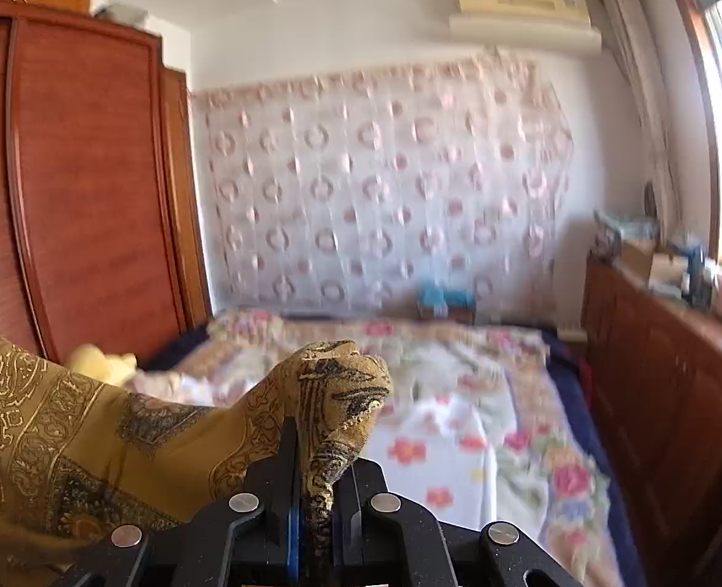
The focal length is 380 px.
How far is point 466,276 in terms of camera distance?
7.175ft

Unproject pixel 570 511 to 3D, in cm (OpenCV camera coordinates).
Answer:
(47.4, 44.6, 63.5)

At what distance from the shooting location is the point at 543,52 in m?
1.728

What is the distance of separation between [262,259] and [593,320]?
205.7 cm

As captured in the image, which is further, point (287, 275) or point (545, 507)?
point (287, 275)

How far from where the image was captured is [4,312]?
2.317 feet

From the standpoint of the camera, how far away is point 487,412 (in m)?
1.017

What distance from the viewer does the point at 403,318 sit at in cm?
233.2

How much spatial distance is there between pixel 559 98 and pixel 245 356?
2.166 meters

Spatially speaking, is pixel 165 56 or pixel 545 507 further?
pixel 165 56

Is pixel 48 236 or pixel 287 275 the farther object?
pixel 287 275

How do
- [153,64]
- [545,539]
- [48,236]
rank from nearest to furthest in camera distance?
1. [545,539]
2. [48,236]
3. [153,64]

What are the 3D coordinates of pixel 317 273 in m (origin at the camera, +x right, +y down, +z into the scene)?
(-0.271, -0.124, 2.371)

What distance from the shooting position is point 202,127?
2.245 metres

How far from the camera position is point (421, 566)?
0.176 feet

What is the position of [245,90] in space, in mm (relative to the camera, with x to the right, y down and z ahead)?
(-686, -1324, 2125)

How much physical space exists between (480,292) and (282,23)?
6.861ft

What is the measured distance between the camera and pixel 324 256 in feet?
7.653

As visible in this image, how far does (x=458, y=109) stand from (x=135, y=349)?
6.570 ft

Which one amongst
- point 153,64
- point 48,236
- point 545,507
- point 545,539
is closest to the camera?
point 545,539

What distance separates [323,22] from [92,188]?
5.763 feet

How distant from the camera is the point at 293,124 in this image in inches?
84.00

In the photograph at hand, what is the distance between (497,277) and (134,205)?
1886mm
